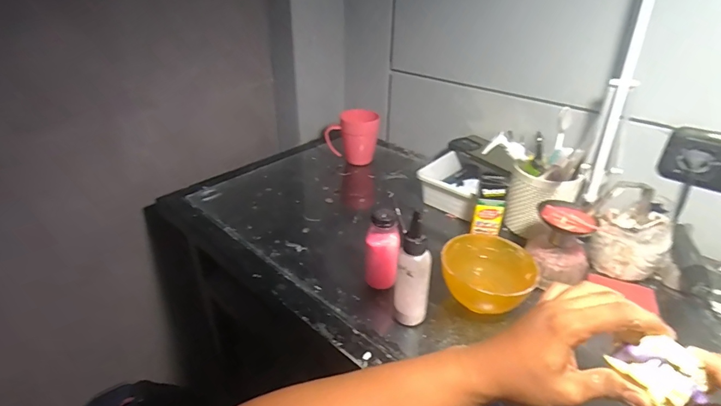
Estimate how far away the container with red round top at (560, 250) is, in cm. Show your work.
Edges: (545, 200), (545, 288)
Real size ≈ 11.3 cm
Size in pixels = 288 - 200 = 88 px
Focal length ≈ 390 px
Distance from the camera = focal length · real size / size in pixels = 390 · 11.3 / 88 = 50.1 cm
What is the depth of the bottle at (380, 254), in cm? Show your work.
Edges: (382, 208), (382, 290)
Real size ≈ 10.4 cm
Size in pixels = 290 - 208 = 82 px
Distance from the camera = focal length · real size / size in pixels = 390 · 10.4 / 82 = 49.5 cm
